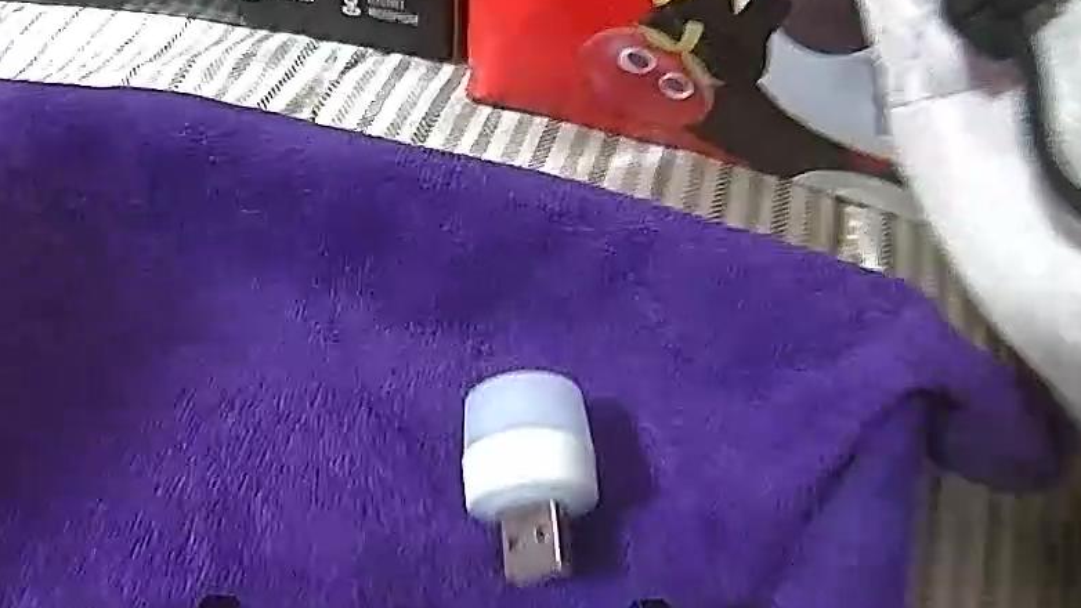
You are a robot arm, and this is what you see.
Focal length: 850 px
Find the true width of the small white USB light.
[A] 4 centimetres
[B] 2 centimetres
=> [B]
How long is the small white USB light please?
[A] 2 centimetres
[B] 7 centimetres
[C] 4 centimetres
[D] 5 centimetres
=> [C]
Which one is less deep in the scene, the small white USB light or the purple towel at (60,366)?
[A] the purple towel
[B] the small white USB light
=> [B]
